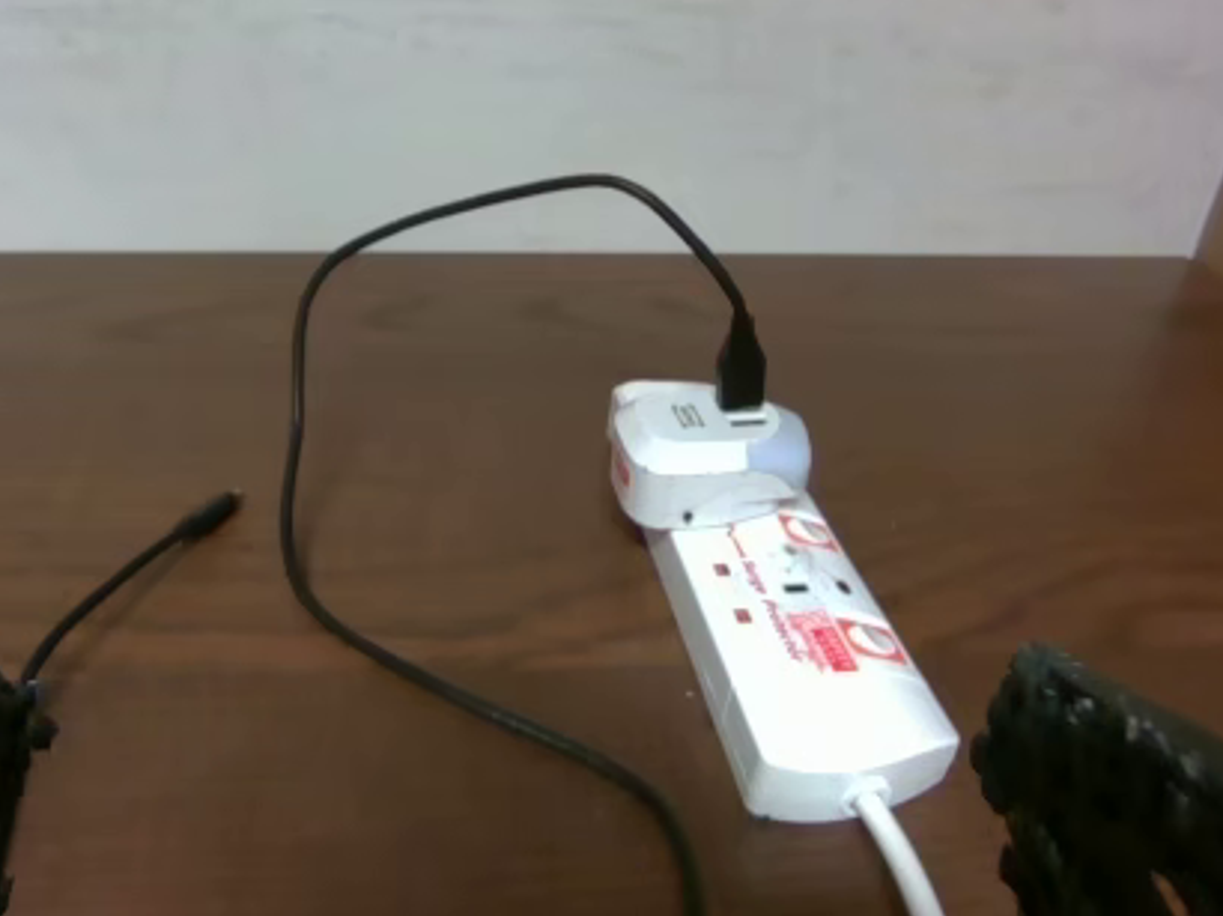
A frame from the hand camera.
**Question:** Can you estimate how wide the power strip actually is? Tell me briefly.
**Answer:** 6.1 centimeters

